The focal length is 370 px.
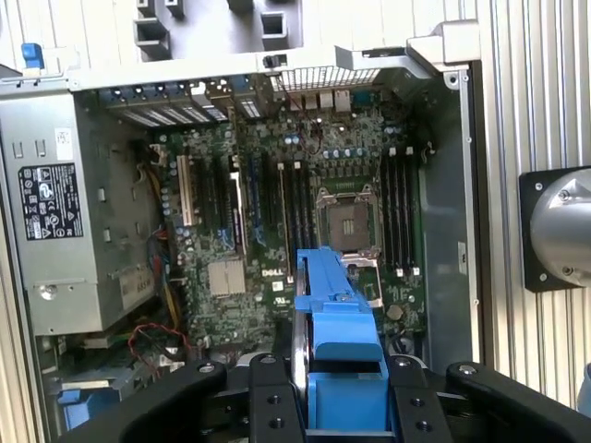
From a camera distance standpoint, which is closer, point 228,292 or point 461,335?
point 461,335

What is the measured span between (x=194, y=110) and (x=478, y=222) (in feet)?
0.991

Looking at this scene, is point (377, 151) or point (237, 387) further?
point (377, 151)

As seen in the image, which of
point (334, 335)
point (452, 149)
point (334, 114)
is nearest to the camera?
point (334, 335)

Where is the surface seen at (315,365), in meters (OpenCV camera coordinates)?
(0.006, 0.040, 0.106)

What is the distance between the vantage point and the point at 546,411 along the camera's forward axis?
8.9 cm

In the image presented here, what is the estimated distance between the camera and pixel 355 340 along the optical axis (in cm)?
10.3

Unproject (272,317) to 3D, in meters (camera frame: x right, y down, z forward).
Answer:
(-0.029, 0.119, 0.476)

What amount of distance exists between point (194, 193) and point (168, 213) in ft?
0.135

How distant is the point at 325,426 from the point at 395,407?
2.2 centimetres

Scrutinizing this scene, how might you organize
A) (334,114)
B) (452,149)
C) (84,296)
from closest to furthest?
(84,296) < (452,149) < (334,114)

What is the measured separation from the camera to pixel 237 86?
0.328m

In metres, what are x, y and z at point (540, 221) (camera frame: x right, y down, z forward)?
(0.317, -0.007, 0.467)

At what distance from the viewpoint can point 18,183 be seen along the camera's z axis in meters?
0.315

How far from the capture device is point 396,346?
495 mm

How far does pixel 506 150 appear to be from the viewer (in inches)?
18.79

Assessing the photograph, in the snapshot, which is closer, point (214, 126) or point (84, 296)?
point (84, 296)

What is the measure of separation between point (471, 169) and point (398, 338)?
10.36 inches

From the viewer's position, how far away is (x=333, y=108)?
442 mm

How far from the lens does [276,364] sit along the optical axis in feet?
0.359

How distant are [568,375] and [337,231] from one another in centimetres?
38.7

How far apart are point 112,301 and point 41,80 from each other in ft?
0.664

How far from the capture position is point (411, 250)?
1.524 ft
